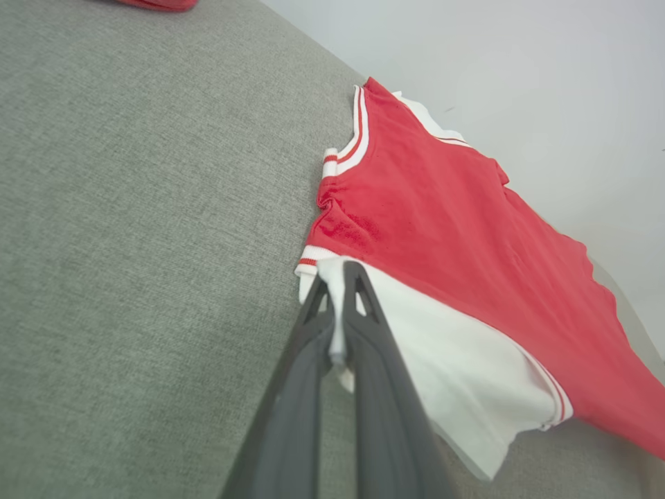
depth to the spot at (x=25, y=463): 3.6 inches
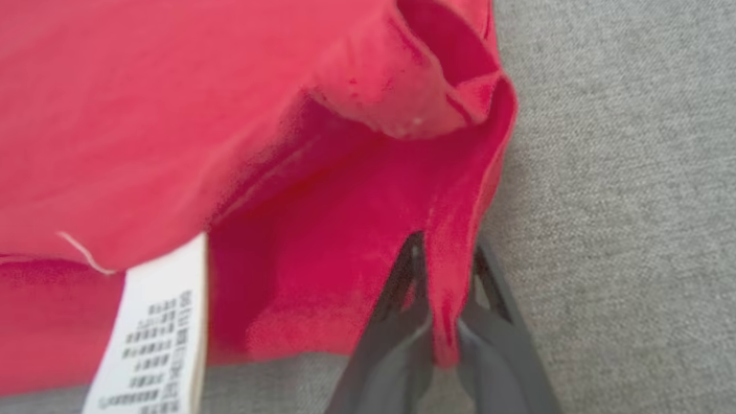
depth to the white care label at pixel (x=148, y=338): 4.3 inches
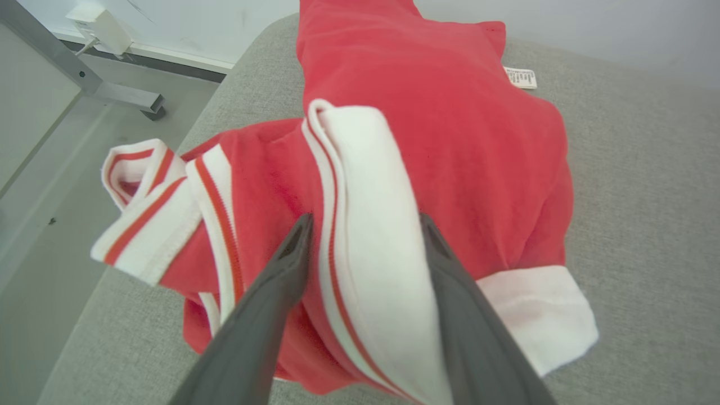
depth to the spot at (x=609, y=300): 5.7 inches
